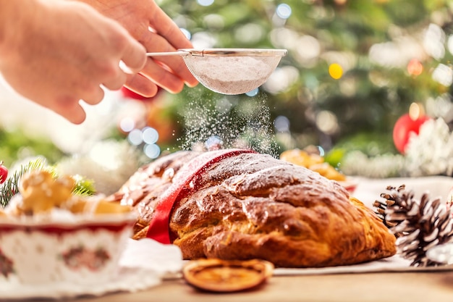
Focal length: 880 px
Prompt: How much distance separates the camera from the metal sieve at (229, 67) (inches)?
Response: 32.0

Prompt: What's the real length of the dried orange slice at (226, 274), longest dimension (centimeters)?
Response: 6.4

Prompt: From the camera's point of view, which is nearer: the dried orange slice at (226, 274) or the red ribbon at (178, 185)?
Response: dried orange slice

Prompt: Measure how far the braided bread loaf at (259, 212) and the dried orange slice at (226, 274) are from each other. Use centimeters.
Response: 9.4

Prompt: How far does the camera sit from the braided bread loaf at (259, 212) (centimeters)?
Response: 72.0

